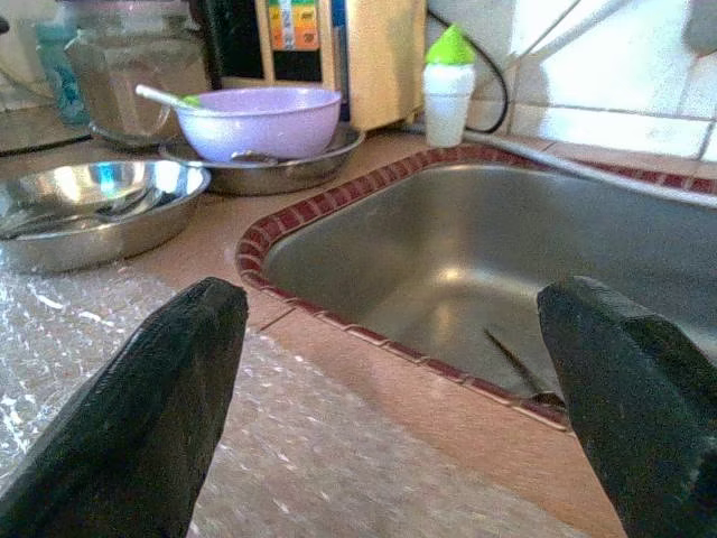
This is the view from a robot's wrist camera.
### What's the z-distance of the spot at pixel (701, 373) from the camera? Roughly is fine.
around 0.06 m

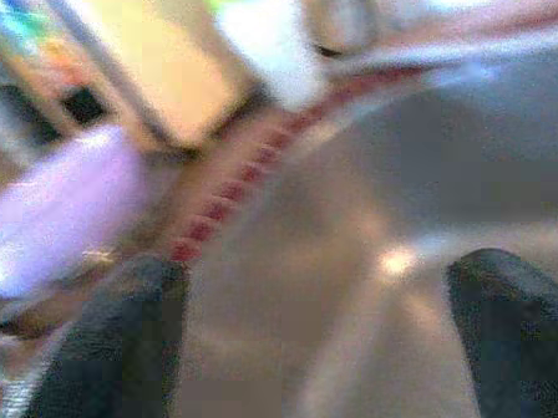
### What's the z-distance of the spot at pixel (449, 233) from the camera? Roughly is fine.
around 0.37 m

